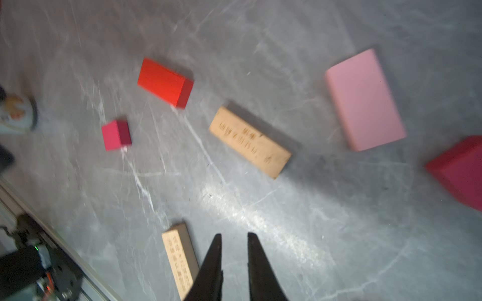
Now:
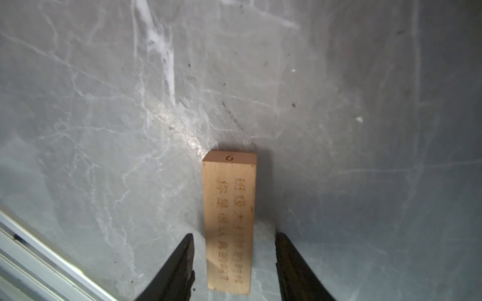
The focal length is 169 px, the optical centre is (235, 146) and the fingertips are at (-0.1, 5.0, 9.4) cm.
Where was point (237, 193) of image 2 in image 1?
[175, 244]
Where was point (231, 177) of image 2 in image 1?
[171, 237]
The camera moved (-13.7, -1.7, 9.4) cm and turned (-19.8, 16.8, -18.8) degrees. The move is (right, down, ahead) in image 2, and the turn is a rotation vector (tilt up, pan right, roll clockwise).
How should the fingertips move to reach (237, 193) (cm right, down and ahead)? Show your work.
Match in image 1: (175, 244)
Lens distortion: small
With the camera's turn undone = (175, 244) rotated by (19.8, -16.8, 18.8) degrees = (100, 155)
Parallax in x = 100 - 237 = -137 px
Pixels from centre = 100 - 235 = -135 px
Depth = (focal length * move right - pixels from centre * move ahead) / parallax = (169 * (-13.7) - (-135) * 9.4) / (-137) = (-2315.3 - (-1269)) / (-137) = -1046.3 / (-137) = 7.6 cm
Right of the camera = (x - centre x) * depth / focal length = (237 - 235) * 7.6 / 169 = 0.1 cm
Down from the camera = (y - centre y) * depth / focal length = (193 - 146) * 7.6 / 169 = 2.1 cm
From the fingertips = (right, down, depth) - fingertips = (0.1, 2.1, 7.6) - (-0.1, 5.0, 9.4) = (0.2, -2.9, -1.8) cm
Is that point where the fingertips would close? no
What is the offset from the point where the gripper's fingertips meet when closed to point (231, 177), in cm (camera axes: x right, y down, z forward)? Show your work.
Match in image 1: (171, 237)
Lens distortion: small
With the camera's turn undone = (171, 237) rotated by (19.8, -16.8, 18.8) degrees = (96, 147)
Parallax in x = 96 - 231 = -135 px
Pixels from centre = 96 - 235 = -139 px
Depth = (focal length * move right - pixels from centre * move ahead) / parallax = (169 * (-13.7) - (-139) * 9.4) / (-135) = (-2315.3 - (-1306.6)) / (-135) = -1008.7 / (-135) = 7.5 cm
Right of the camera = (x - centre x) * depth / focal length = (231 - 235) * 7.5 / 169 = -0.2 cm
Down from the camera = (y - centre y) * depth / focal length = (177 - 146) * 7.5 / 169 = 1.4 cm
From the fingertips = (right, down, depth) - fingertips = (-0.2, 1.4, 7.5) - (-0.1, 5.0, 9.4) = (-0.1, -3.6, -1.9) cm
Is that point where the fingertips would close? no
